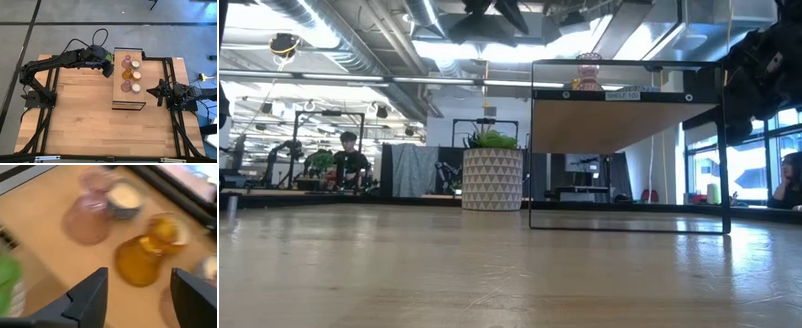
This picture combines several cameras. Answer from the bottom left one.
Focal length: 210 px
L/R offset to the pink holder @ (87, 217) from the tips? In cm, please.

Probably 5.1 centimeters to the left.

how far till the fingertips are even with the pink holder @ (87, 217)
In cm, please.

Around 17.4 centimeters forward.

